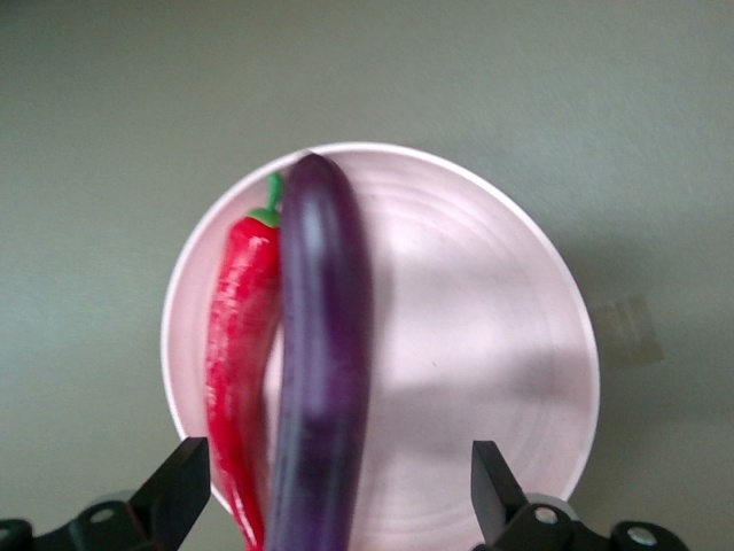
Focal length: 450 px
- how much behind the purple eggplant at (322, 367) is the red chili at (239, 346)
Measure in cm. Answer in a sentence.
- The depth of the red chili at (239, 346) minus the depth of the purple eggplant at (322, 367) comes out to 3.0 cm.
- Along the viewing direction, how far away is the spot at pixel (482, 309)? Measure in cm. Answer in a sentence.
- The z-distance from the camera to the spot at pixel (482, 309) is 19.3 cm.
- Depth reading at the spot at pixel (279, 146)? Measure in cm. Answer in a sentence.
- The distance from the camera to the spot at pixel (279, 146) comes out to 22.2 cm.
